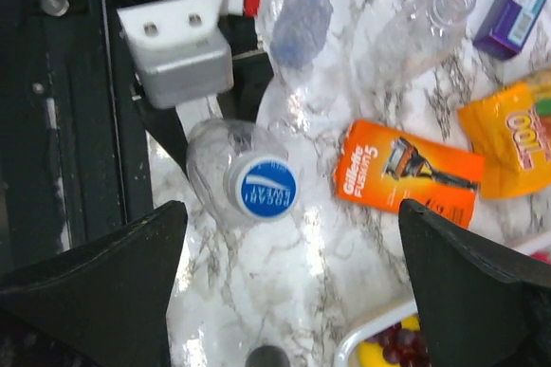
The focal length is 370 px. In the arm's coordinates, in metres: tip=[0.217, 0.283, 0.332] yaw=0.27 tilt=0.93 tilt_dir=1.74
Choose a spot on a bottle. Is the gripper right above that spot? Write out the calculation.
Bottle: pixel (304, 19)
Spot straight below the gripper: (288, 206)
Error right in the picture ~ 0.031 m
Error up in the picture ~ 0.157 m
Picture right, in the arm's axes = (cos(yaw), sin(yaw)) = (cos(0.27), sin(0.27)) = (0.964, 0.267)
Picture up, in the arm's axes = (-sin(yaw), cos(yaw)) = (-0.267, 0.964)
Move = error right * picture right + error up * picture up = 0.031 * (0.964, 0.267) + 0.157 * (-0.267, 0.964) = (-0.012, 0.160) m
Goal = tip + move = (0.217, 0.283) + (-0.012, 0.160) = (0.205, 0.443) m
Distance to move = sqrt((-0.012)**2 + 0.160**2) = 0.160 m
Lined up (within 0.02 m)? 0.160 >= 0.02, so no
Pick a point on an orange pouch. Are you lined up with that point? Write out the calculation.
Orange pouch: pixel (389, 166)
Spot straight below the gripper: (288, 206)
Error right in the picture ~ 0.150 m
Error up in the picture ~ 0.027 m
Picture right, in the arm's axes = (cos(yaw), sin(yaw)) = (cos(0.27), sin(0.27)) = (0.964, 0.267)
Picture up, in the arm's axes = (-sin(yaw), cos(yaw)) = (-0.267, 0.964)
Move = error right * picture right + error up * picture up = 0.150 * (0.964, 0.267) + 0.027 * (-0.267, 0.964) = (0.137, 0.066) m
Goal = tip + move = (0.217, 0.283) + (0.137, 0.066) = (0.354, 0.349) m
Distance to move = sqrt(0.137**2 + 0.066**2) = 0.152 m
Lined up (within 0.02 m)? 0.152 >= 0.02, so no
